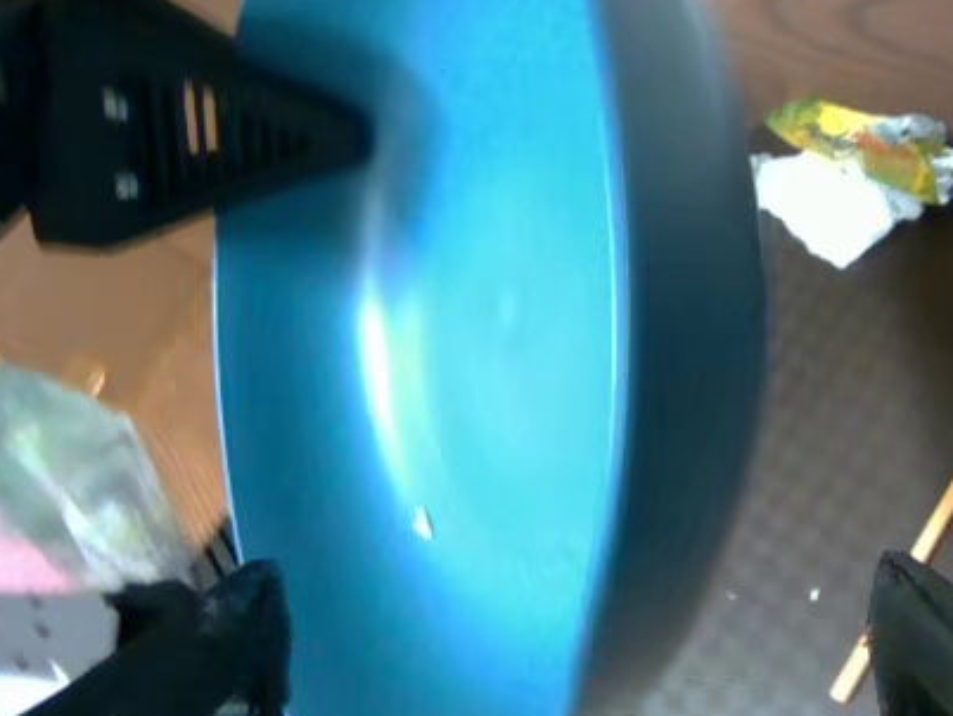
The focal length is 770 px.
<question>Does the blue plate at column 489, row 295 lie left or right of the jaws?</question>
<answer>left</answer>
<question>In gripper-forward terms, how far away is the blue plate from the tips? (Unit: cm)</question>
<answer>11.0</answer>
